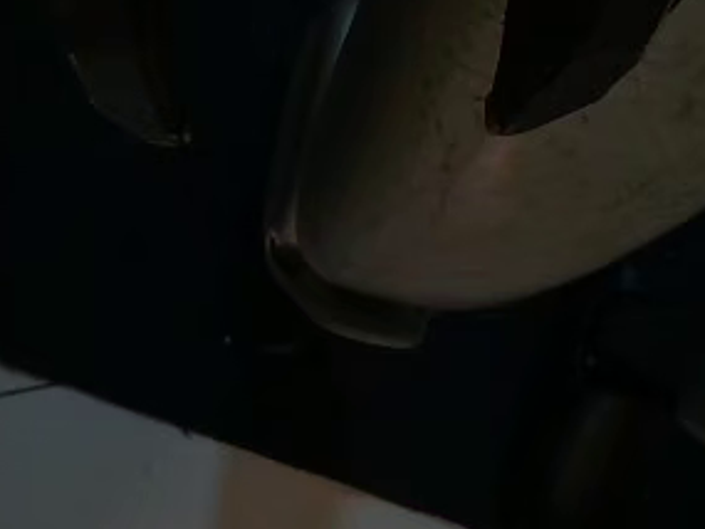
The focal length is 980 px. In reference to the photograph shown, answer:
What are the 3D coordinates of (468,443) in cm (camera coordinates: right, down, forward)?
(7.1, 11.3, 62.7)

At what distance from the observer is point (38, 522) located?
22.11 inches

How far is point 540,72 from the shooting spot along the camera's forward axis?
96 millimetres

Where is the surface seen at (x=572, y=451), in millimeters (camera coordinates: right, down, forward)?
(137, 117, 634)

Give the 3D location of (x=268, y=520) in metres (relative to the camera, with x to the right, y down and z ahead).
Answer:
(-0.051, 0.153, 0.586)

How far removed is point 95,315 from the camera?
0.604 meters

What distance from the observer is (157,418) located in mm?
598

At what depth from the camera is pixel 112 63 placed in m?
0.086

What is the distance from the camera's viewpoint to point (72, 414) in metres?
0.574

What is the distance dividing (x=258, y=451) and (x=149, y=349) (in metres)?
0.092

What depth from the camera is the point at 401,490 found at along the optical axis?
61.7cm

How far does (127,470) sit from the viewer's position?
57.1 centimetres

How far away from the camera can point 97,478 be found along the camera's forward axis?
1.867 ft
